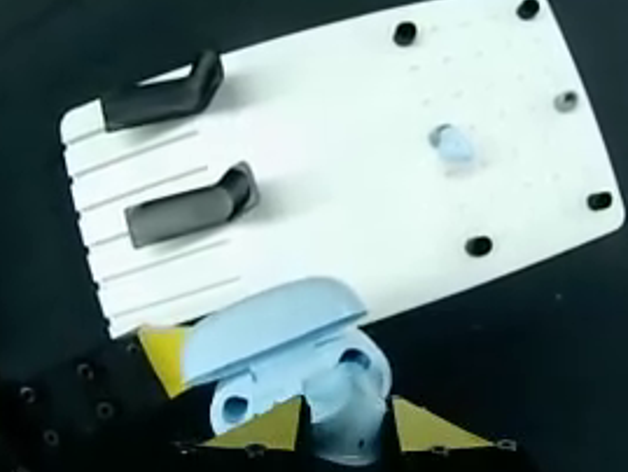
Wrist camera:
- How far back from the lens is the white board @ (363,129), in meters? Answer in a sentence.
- In camera coordinates, the white board @ (363,129) has a depth of 0.255 meters.
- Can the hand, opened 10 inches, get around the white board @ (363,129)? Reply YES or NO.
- YES
